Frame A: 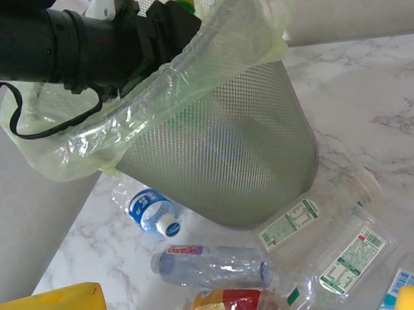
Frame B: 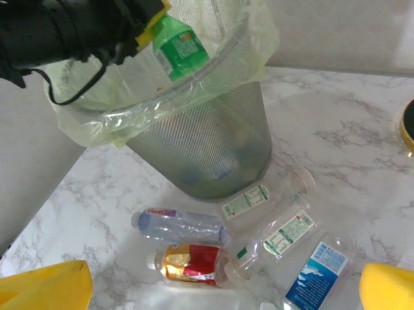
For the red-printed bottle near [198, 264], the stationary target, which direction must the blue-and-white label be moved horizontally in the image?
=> left
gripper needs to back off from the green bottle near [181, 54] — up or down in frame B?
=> down
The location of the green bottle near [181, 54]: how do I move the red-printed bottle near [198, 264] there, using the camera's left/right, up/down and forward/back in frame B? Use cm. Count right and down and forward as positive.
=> [-2, -29, -6]
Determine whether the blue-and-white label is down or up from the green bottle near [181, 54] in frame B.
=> down
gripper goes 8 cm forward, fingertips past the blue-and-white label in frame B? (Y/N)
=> N
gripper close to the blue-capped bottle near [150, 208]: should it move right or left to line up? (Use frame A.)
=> left
